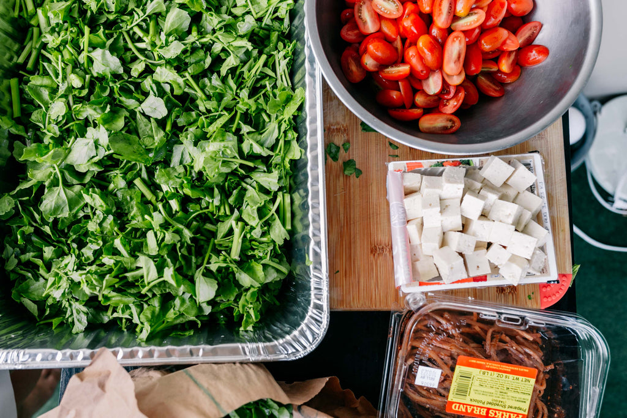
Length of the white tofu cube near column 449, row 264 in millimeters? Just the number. 31
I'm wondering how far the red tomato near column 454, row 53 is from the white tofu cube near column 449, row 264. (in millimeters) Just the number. 167
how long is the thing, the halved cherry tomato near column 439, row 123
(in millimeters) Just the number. 33
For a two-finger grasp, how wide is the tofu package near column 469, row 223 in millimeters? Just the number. 135
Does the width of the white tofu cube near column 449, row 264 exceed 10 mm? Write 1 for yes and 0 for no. 1
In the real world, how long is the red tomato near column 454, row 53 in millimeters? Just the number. 33
